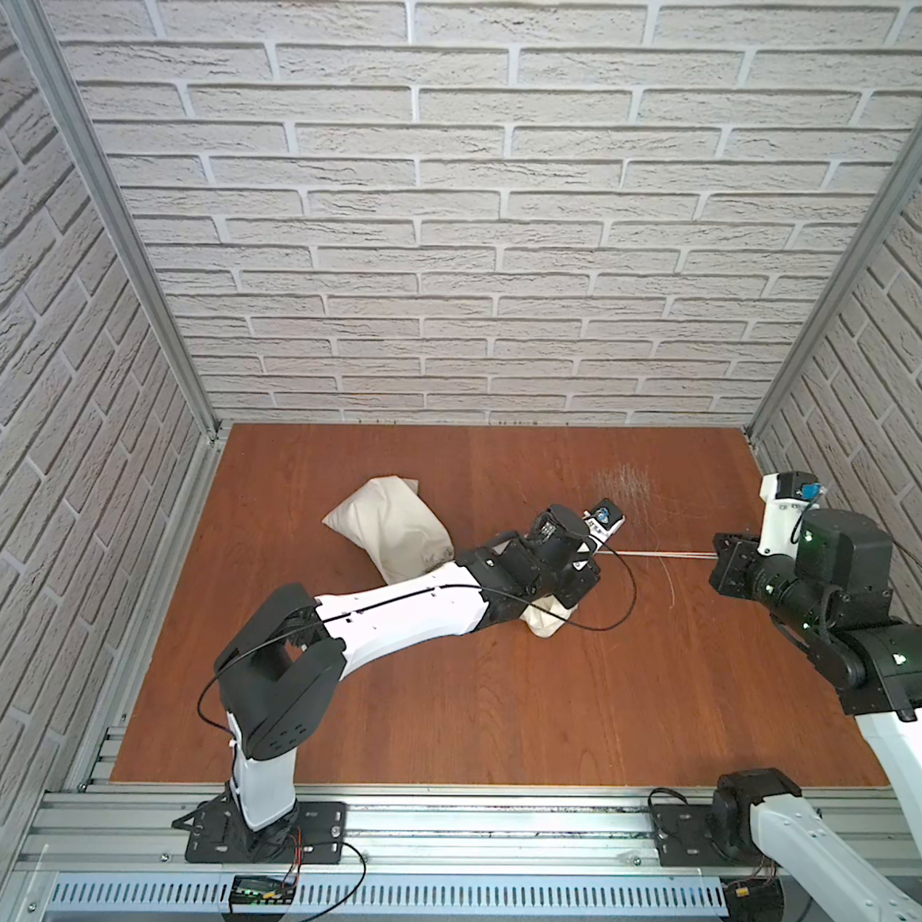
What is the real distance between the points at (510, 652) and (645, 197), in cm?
74.7
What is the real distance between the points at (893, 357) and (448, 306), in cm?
71.7
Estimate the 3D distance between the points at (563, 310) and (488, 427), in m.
0.305
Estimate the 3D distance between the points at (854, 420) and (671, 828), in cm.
71.7
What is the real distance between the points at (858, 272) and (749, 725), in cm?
75.4
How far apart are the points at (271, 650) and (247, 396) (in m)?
0.823
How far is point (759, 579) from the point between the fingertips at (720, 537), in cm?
12.2
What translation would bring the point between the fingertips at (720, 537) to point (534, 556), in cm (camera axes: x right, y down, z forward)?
-24.0, 1.4, -6.8
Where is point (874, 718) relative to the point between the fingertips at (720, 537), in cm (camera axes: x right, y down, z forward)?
0.1, 11.7, -26.1
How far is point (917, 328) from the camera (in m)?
0.842
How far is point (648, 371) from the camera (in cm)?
116.0
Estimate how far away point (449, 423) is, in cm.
125.4
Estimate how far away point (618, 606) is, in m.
0.970
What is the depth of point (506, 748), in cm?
82.7
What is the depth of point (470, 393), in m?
1.206
